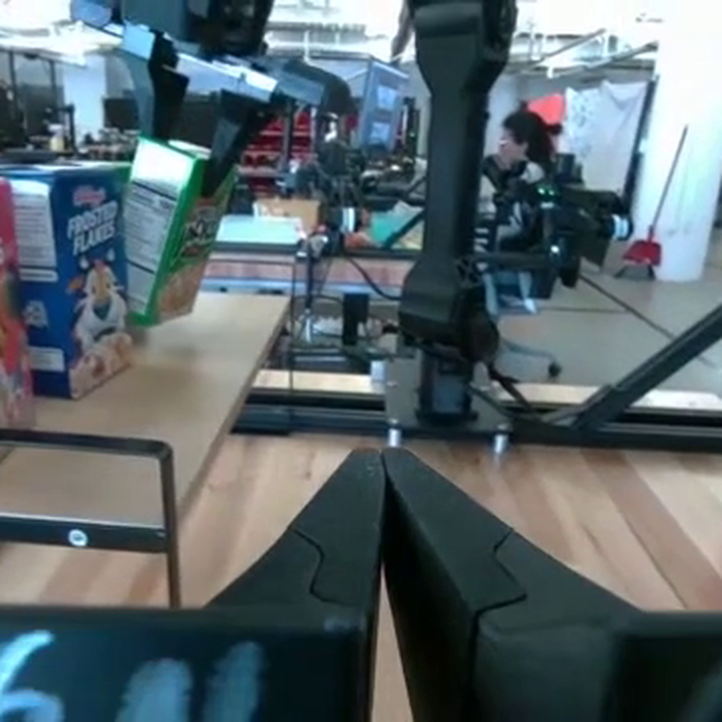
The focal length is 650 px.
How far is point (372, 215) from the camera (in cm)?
202.3
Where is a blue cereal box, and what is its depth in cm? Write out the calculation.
Location: (67, 193)
Endpoints: (58, 164), (63, 395)
Size in the image = sqrt((63 - 58)**2 + (395 - 164)**2) = 231 px
True size ~ 12.4 cm
Distance from the camera = focal length * true size / size in the image = 650 * 12.4 / 231 = 34.9 cm
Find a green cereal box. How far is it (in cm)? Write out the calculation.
Location: (173, 209)
Endpoints: (144, 325), (189, 144)
Size in the image = sqrt((189 - 144)**2 + (325 - 144)**2) = 187 px
True size ~ 12.0 cm
Distance from the camera = focal length * true size / size in the image = 650 * 12.0 / 187 = 41.7 cm
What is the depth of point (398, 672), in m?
0.378
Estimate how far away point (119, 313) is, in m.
0.403
